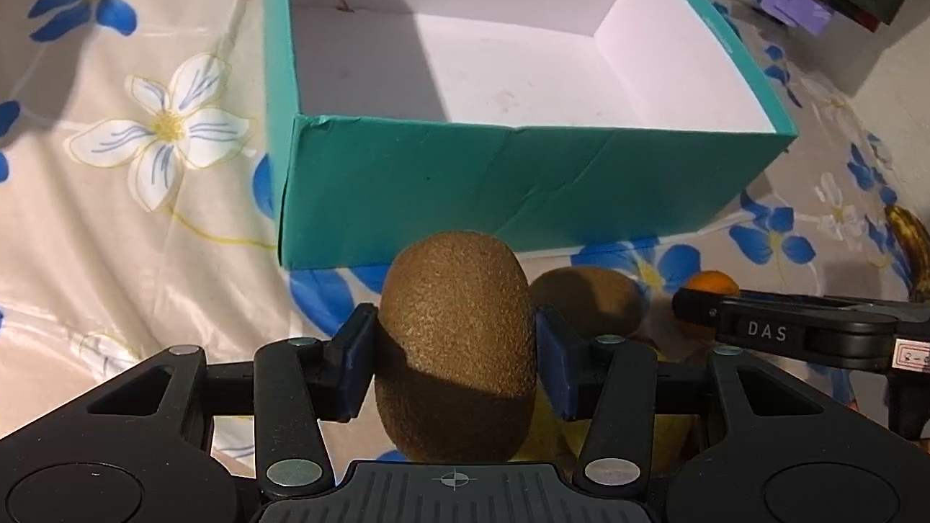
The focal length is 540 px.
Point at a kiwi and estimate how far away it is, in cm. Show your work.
Location: (457, 352)
Edge pixels: (379, 347), (534, 347)
Apparent size = 534 - 379 = 155 px
Real size: about 3.8 cm
Distance = focal length * real size / apparent size = 540 * 3.8 / 155 = 13.2 cm
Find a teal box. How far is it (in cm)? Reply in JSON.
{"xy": [521, 73], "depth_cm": 39.1}
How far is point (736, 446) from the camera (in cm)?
6.1
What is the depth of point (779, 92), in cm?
52.9
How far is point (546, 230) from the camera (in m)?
0.278
